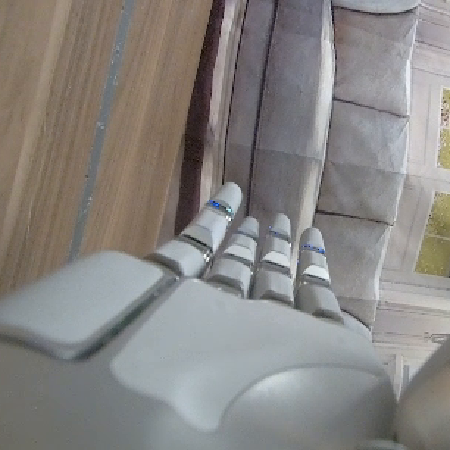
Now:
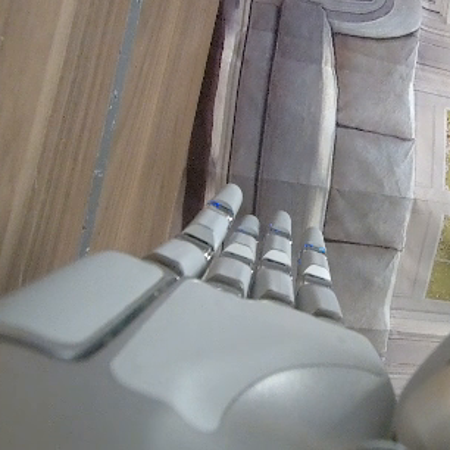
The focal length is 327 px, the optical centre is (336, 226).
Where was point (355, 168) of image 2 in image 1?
[350, 142]
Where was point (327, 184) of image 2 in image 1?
[322, 157]
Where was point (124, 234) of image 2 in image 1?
[123, 191]
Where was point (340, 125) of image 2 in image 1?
[337, 99]
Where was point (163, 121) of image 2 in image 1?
[163, 85]
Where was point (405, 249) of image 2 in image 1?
[396, 223]
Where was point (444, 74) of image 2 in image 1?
[442, 52]
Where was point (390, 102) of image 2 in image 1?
[387, 78]
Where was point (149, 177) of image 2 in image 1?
[148, 138]
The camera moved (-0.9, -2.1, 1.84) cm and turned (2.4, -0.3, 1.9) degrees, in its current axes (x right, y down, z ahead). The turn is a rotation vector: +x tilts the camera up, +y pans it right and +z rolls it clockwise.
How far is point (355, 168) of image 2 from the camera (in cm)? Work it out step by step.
In image 1: (350, 142)
Lens distortion: small, but non-square pixels can throw off triangulation
Estimated depth ≈ 56.1 cm
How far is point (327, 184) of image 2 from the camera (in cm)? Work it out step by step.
In image 1: (322, 157)
Lens distortion: small, but non-square pixels can throw off triangulation
Estimated depth ≈ 55.6 cm
